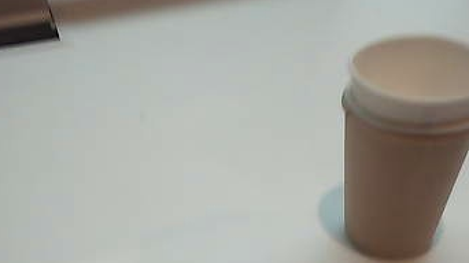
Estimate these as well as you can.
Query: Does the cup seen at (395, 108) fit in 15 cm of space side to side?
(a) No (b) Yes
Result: (b)
